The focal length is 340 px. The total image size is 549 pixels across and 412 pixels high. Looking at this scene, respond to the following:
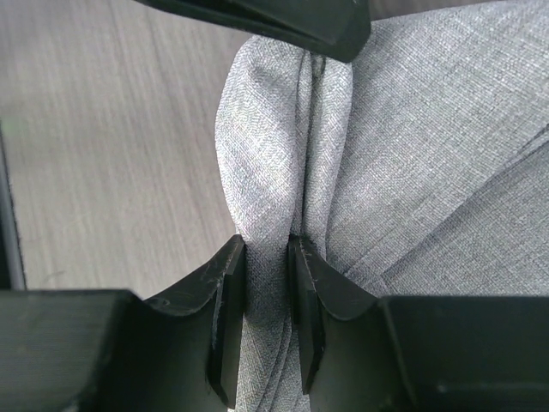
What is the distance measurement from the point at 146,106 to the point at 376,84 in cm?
13.3

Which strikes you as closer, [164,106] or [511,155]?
[511,155]

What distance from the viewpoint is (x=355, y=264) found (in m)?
0.14

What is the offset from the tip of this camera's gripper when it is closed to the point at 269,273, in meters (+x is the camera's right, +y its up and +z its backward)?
(0.000, -0.009, 0.014)

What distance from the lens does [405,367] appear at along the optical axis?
0.03 meters

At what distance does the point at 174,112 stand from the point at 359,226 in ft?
0.40

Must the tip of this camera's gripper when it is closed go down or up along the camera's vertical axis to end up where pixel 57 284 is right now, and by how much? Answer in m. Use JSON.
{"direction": "down", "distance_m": 0.036}

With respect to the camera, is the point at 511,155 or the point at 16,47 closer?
the point at 511,155

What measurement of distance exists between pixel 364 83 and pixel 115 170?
15.5 centimetres

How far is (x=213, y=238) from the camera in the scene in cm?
17.6

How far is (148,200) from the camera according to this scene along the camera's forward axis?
195 millimetres

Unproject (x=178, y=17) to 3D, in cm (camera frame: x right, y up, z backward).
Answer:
(-5.5, 10.7, -18.9)

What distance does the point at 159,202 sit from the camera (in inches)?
7.53

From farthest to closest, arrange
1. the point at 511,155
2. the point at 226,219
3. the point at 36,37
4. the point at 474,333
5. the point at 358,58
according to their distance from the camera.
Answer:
the point at 36,37, the point at 226,219, the point at 358,58, the point at 511,155, the point at 474,333

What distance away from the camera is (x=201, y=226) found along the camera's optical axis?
179 millimetres

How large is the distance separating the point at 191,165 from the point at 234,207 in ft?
0.19

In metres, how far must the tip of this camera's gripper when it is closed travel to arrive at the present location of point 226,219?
0.03

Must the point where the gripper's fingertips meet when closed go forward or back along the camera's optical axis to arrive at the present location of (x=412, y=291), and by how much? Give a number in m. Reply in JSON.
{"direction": "back", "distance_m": 0.020}

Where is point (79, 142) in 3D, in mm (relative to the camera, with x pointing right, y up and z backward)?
(-131, 42, -222)

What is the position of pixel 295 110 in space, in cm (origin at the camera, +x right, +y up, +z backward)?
(0.8, 3.9, -13.8)

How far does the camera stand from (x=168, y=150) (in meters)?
0.19

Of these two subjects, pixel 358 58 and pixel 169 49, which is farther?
pixel 169 49

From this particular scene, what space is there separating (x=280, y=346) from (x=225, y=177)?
74 millimetres

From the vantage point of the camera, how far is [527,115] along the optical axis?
11.3cm

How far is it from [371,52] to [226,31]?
8.1cm

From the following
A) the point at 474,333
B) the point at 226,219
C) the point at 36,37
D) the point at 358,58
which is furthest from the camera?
the point at 36,37

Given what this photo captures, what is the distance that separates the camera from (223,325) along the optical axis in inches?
3.35
